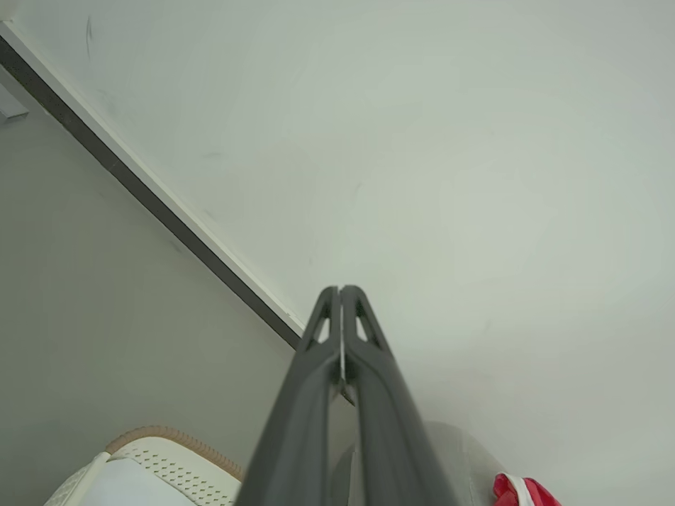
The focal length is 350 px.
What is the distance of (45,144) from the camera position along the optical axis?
1.901ft

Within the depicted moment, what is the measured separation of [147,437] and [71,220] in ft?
1.307

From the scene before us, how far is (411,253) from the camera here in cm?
69.4

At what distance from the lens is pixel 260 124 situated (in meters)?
0.598

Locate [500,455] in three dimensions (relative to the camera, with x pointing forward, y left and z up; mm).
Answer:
(999, -491, -610)

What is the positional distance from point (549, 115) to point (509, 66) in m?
0.102

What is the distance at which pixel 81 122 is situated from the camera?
0.618m

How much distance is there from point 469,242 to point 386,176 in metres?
0.207

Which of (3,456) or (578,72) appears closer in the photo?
(3,456)

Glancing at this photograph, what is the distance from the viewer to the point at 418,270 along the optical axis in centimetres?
71.3

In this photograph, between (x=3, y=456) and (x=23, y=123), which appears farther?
(x=23, y=123)

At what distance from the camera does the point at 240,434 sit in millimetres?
617

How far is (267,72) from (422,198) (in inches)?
13.18

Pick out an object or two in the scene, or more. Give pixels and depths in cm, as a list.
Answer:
- seat (453, 459): 57.2 cm
- wall (517, 175): 59.7 cm

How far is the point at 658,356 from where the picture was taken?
75.4 cm

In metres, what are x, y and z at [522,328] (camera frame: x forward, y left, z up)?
(0.759, -0.413, -0.168)

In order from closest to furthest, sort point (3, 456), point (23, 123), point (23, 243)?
1. point (3, 456)
2. point (23, 243)
3. point (23, 123)

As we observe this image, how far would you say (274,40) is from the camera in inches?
21.02
